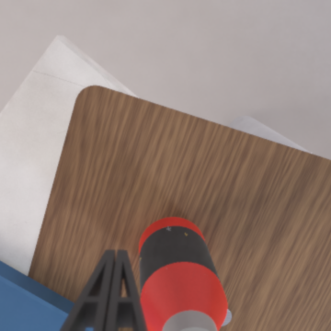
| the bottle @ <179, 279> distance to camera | 22 centimeters |
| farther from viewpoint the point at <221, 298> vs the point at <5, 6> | The point at <5, 6> |
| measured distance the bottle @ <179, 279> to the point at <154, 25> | 90 centimeters |
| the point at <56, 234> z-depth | 29 centimeters |
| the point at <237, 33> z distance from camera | 104 centimeters |
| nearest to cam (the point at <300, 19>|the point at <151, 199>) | The point at <151, 199> |
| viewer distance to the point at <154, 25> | 101 centimeters |
